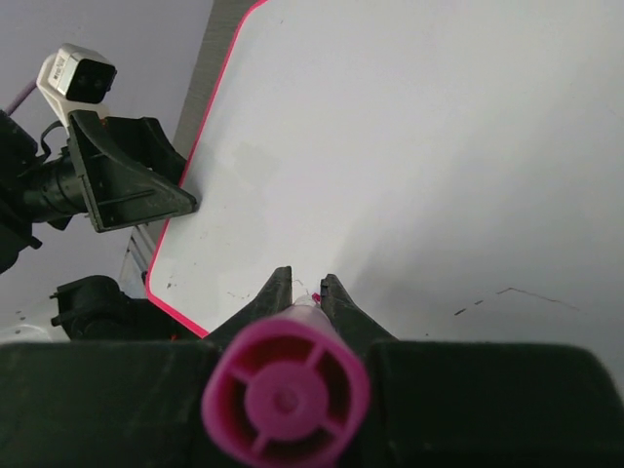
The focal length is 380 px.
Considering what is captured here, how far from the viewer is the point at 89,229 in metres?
0.75

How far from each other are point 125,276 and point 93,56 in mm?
542

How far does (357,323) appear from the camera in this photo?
3.62 inches

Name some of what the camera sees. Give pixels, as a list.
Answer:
- marker (286, 395)

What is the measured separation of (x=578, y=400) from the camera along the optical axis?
0.101 feet

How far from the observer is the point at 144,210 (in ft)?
1.05

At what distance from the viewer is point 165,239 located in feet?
1.19

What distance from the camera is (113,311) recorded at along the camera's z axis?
469 millimetres

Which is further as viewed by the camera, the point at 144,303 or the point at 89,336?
the point at 144,303

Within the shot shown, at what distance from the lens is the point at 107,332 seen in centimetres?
46.3

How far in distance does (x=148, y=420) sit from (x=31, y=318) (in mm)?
529

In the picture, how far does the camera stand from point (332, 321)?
0.308ft

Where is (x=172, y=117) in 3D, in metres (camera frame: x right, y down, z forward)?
(-0.275, -0.226, 0.738)

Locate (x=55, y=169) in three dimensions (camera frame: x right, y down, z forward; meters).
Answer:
(-0.239, -0.060, 0.350)

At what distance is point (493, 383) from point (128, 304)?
53.8 centimetres

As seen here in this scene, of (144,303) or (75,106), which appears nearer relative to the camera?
(75,106)

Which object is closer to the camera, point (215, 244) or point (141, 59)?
point (215, 244)

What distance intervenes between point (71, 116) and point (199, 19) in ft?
1.57
